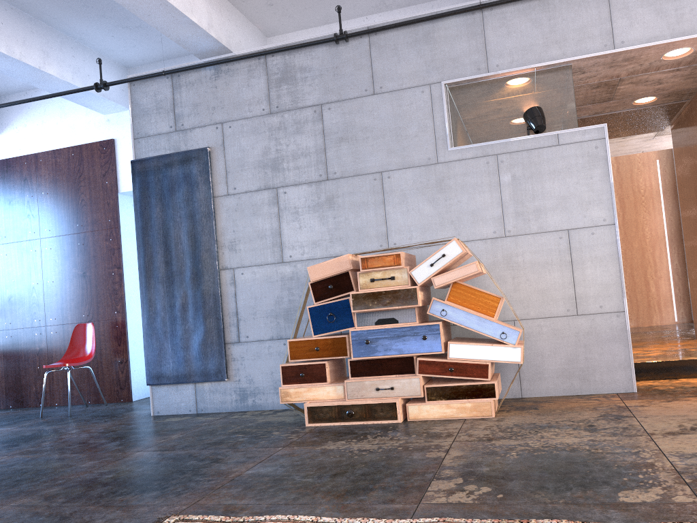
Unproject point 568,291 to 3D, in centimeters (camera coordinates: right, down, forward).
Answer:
(157, 13, 488)

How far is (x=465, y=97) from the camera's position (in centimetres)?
524

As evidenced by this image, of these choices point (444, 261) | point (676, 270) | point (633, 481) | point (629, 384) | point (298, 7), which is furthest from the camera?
point (676, 270)

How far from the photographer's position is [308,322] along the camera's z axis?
17.9 ft

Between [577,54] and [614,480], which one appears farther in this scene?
[577,54]

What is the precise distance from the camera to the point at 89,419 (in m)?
6.00

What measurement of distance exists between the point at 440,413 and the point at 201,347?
8.15 ft

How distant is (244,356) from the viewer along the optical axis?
5.60m

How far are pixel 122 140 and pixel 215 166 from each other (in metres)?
2.21

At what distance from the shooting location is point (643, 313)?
9.27 metres

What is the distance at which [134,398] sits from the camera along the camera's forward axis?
716 cm

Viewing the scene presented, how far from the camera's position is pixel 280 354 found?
5.51m

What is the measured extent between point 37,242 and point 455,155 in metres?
5.45

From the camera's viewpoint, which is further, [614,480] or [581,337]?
[581,337]

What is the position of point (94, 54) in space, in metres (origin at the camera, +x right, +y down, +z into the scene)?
(-3.11, -2.44, 6.69)

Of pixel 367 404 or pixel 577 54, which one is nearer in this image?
pixel 367 404

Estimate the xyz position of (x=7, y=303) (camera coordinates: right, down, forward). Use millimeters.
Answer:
(-4610, 361, 7585)

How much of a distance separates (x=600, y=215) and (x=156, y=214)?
159 inches

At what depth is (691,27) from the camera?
4689 millimetres

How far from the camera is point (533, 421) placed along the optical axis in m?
4.00

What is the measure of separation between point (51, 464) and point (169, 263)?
2.23 metres

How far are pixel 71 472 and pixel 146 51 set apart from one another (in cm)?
490

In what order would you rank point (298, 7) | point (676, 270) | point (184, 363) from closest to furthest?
1. point (184, 363)
2. point (298, 7)
3. point (676, 270)
